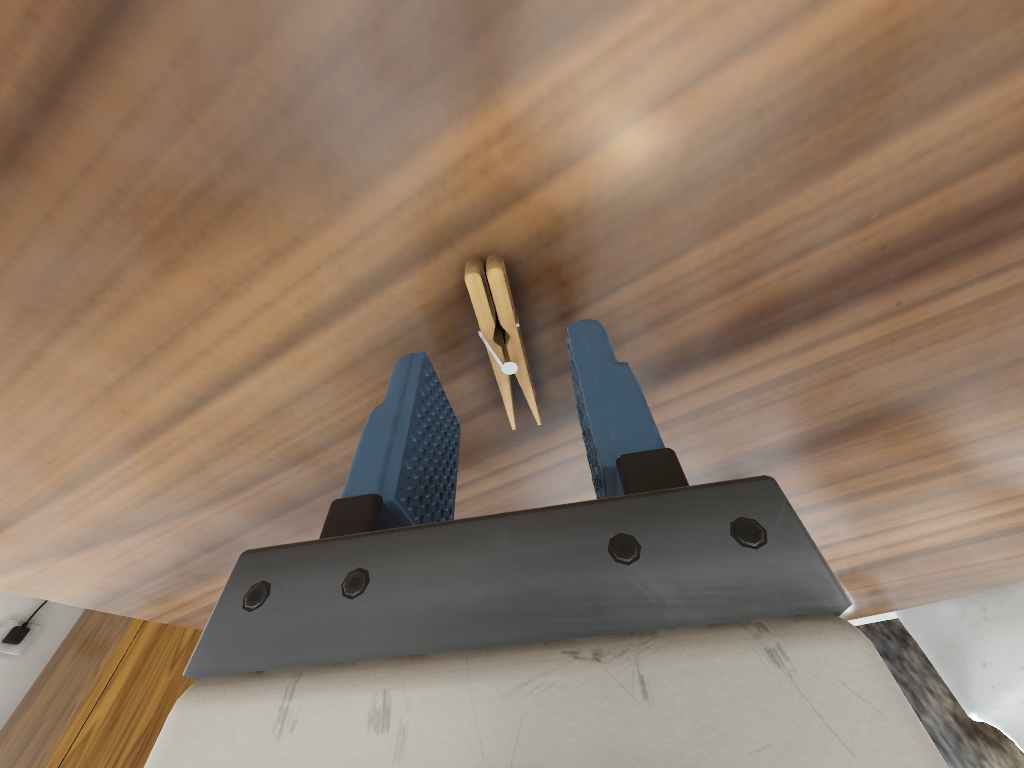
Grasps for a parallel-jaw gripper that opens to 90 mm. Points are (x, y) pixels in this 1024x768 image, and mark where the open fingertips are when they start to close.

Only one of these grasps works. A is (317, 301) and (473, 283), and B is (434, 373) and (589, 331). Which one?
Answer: B

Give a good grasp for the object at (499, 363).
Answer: [[461, 356], [554, 339]]

